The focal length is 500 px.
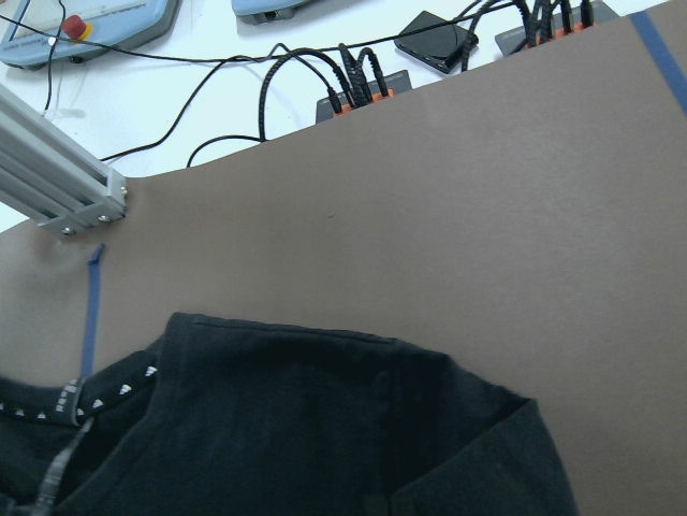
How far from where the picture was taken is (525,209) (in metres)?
0.28

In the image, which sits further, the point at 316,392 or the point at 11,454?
the point at 11,454

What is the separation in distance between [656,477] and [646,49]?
241mm

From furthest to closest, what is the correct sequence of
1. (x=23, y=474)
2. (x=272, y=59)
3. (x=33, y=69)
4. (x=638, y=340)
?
(x=33, y=69)
(x=272, y=59)
(x=23, y=474)
(x=638, y=340)

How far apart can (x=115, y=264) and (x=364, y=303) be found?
0.20 meters

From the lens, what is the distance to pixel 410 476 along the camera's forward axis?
243 millimetres

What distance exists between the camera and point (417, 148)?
0.32 metres

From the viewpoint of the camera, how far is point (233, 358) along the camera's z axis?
0.29 m

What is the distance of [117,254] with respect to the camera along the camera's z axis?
14.50 inches

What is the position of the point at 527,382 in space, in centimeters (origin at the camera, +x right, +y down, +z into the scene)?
(9.1, 6.2, 24.7)

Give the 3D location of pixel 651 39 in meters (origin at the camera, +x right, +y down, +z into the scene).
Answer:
(0.186, -0.132, 0.301)

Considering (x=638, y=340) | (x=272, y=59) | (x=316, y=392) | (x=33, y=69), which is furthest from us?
(x=33, y=69)

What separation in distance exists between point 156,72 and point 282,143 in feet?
1.18

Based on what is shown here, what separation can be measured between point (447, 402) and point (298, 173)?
0.18 m

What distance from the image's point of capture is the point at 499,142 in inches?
12.05

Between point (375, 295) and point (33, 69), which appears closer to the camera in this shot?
point (375, 295)

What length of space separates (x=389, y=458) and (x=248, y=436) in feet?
0.27

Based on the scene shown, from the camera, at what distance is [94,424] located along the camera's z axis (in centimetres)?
30.6

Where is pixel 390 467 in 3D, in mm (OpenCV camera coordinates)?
(23, 105, 247)

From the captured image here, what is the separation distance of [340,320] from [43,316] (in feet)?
0.77

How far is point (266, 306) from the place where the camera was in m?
0.31

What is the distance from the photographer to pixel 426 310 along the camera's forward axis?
0.28 meters
